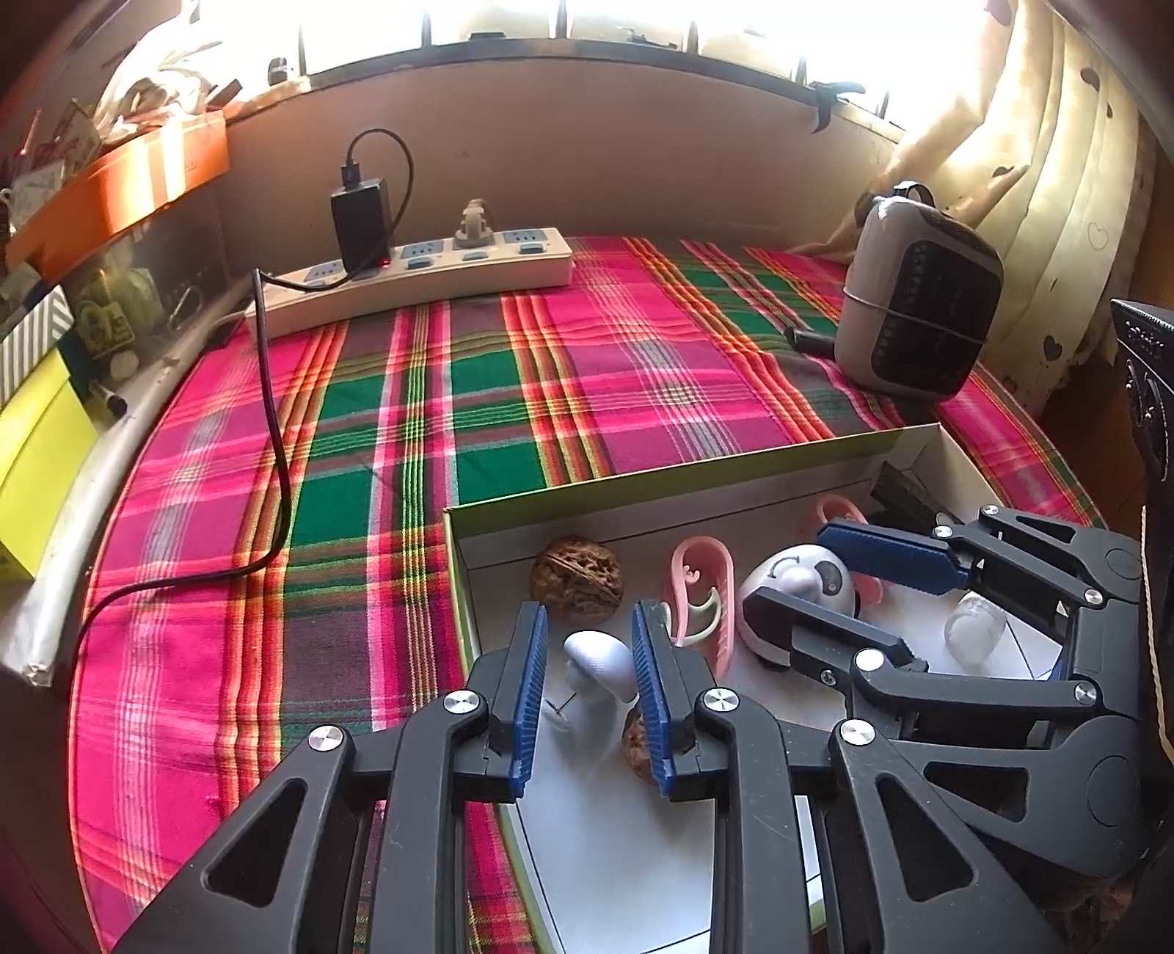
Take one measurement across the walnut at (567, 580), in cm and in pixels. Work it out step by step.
Physical span ≈ 2.8 cm
Edges: (530, 580), (621, 580)
Span in the image = 621 − 530 = 91 px
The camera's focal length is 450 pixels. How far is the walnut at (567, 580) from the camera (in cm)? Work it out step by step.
Depth = focal length × physical span / span in the image = 450 × 2.8 / 91 = 13.8 cm
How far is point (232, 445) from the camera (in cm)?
19.2
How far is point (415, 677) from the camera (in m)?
0.133
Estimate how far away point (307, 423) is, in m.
0.205
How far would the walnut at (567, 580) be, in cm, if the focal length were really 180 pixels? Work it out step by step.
Depth = focal length × physical span / span in the image = 180 × 2.8 / 91 = 5.5 cm
